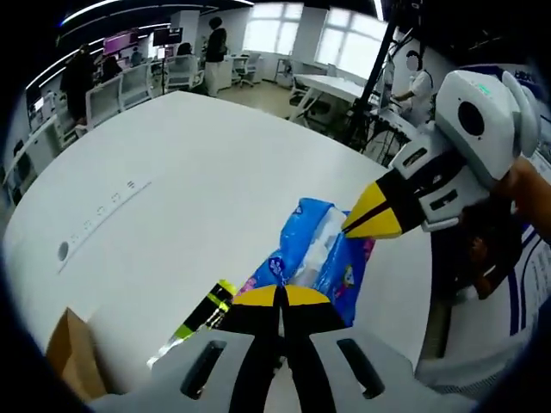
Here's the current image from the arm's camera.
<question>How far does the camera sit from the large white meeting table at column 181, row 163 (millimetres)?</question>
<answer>around 321 mm</answer>
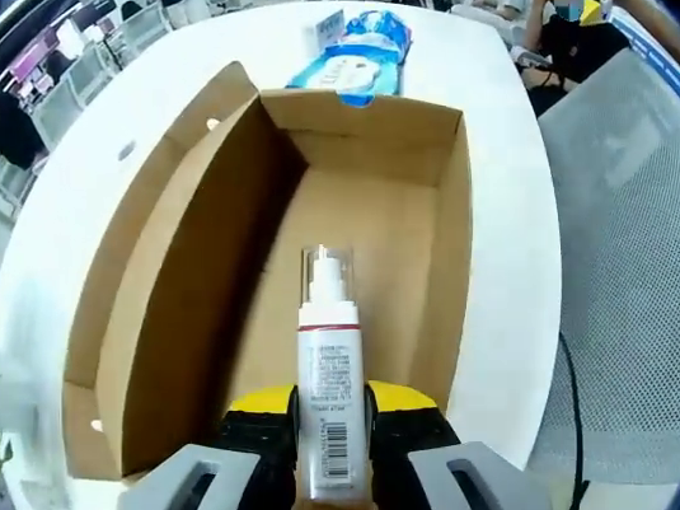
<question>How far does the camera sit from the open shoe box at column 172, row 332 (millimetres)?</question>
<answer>around 134 mm</answer>
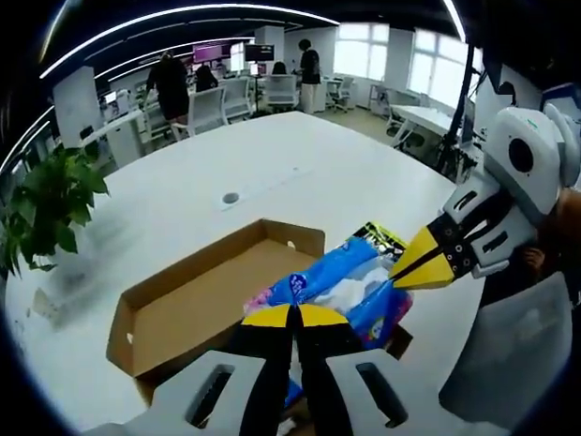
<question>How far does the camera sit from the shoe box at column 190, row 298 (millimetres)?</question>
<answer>around 248 mm</answer>
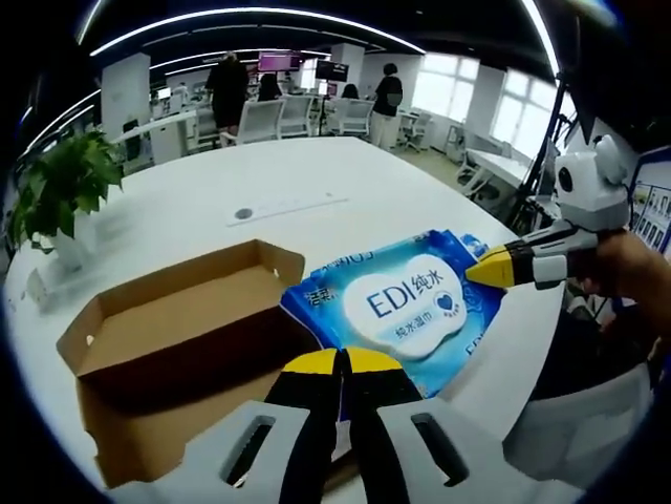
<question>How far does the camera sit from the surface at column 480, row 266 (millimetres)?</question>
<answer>around 164 mm</answer>
